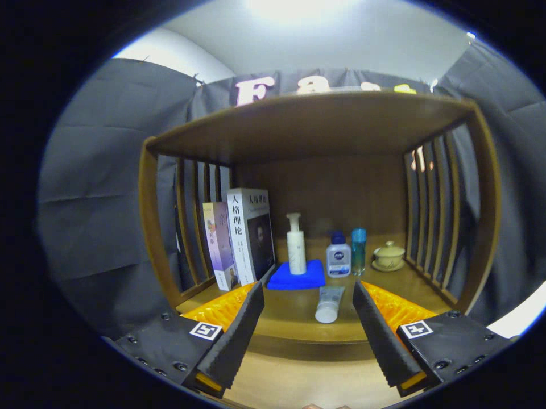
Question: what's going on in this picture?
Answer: a two-fingered gripper with orange pads is facing a wooden shelf that holds books, some bottles, a tube, a blue cloth and a small lidded pot.

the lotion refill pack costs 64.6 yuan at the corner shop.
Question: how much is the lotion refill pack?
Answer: 64.6 yuan

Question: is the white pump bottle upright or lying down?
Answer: upright

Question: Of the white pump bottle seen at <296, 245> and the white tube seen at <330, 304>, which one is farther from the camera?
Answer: The white pump bottle

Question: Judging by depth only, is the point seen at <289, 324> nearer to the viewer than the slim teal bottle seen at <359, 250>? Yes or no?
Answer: Yes

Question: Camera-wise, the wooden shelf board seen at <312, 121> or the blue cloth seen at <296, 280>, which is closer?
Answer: The wooden shelf board

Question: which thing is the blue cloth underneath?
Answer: the blue cloth is under the white pump bottle.

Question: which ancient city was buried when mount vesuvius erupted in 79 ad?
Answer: pompeii was buried by the eruption, along with nearby towns like herculaneum.

